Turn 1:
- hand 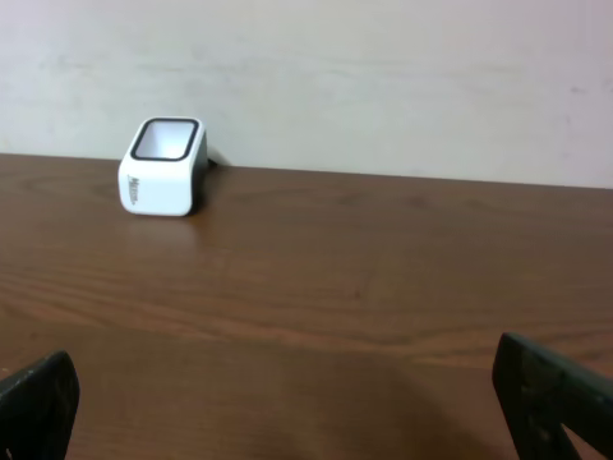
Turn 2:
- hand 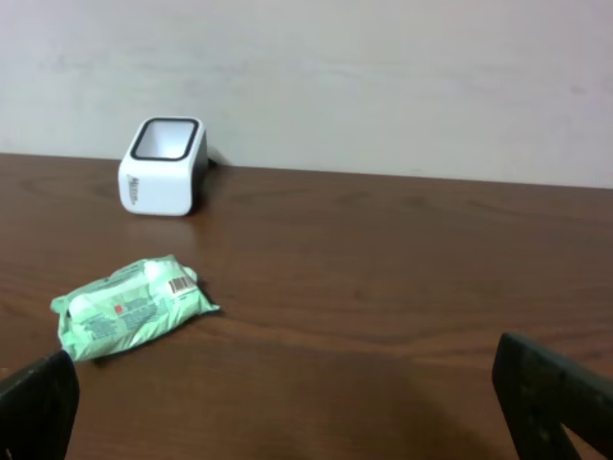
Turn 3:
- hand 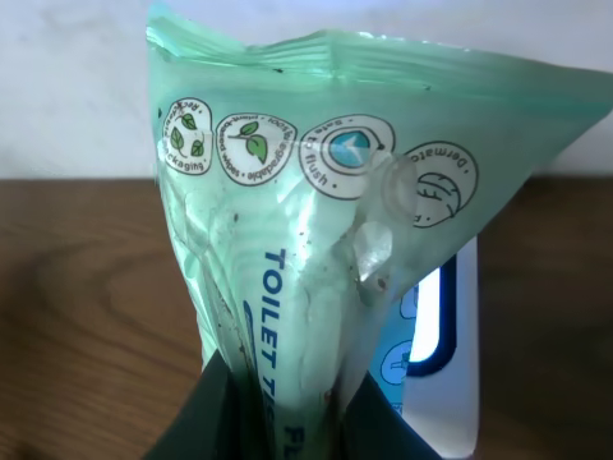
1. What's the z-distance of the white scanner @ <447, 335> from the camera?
6.3 inches
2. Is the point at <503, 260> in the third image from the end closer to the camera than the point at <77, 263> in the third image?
nope
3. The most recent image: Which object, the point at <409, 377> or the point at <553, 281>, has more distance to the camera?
the point at <553, 281>
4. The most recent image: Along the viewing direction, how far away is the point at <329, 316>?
2.7 inches
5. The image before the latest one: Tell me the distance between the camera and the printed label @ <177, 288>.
12.9 inches
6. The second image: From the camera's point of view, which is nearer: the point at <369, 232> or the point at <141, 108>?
the point at <369, 232>
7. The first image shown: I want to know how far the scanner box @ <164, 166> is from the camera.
18.1 inches
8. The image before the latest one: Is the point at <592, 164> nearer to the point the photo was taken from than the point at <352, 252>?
nope
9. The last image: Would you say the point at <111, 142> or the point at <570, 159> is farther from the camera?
the point at <111, 142>
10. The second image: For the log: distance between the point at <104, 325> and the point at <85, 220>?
9.0 inches
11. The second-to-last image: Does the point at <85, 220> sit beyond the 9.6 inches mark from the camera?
yep
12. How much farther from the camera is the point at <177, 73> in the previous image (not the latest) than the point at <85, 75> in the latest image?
11.8 inches
